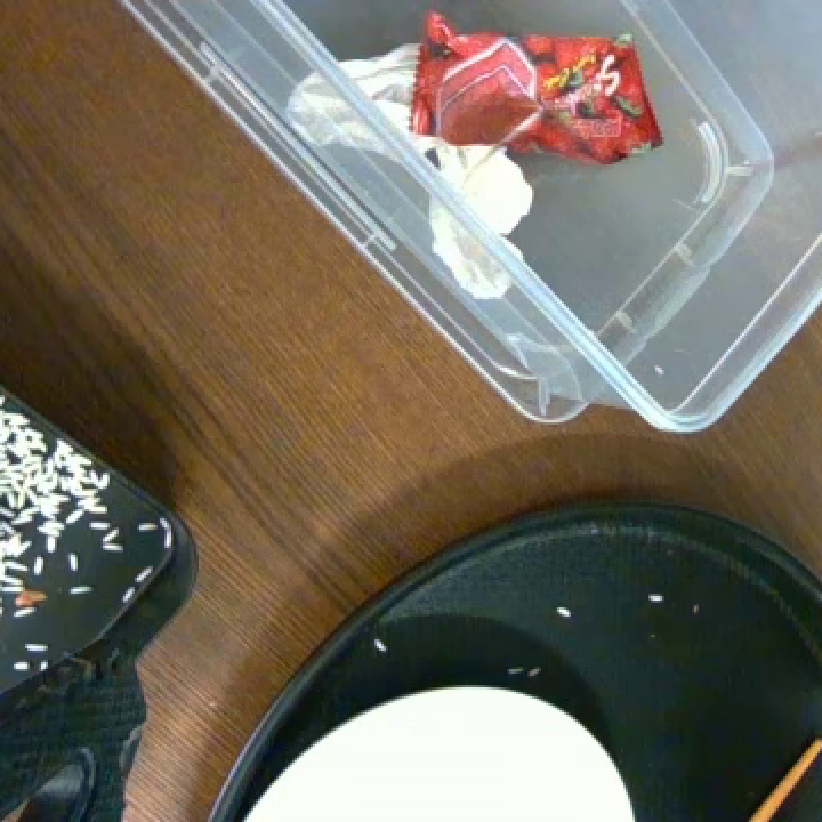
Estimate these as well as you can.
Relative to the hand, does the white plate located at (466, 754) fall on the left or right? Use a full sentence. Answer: Relative to the end effector, the white plate located at (466, 754) falls on the left.
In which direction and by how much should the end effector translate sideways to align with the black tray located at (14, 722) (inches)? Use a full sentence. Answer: Laterally, the black tray located at (14, 722) lies away from the gripper tips by 1.9 inches to the left.
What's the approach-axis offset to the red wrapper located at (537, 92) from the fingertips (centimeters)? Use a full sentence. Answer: The axial distance from the jaws to the red wrapper located at (537, 92) is 26.3 centimeters.
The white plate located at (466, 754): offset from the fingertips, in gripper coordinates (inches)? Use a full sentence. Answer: In the end effector's own frame, reaching the white plate located at (466, 754) takes a move of 0.7 inches to the left, 8.0 inches down and 6.0 inches forward.
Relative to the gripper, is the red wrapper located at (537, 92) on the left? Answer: nope
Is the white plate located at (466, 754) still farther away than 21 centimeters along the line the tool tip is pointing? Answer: nope
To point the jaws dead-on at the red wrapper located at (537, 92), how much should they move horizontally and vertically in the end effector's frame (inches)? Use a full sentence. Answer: The alignment correction needed for the red wrapper located at (537, 92) in the tool frame is 0.5 inches to the right and 2.2 inches up.
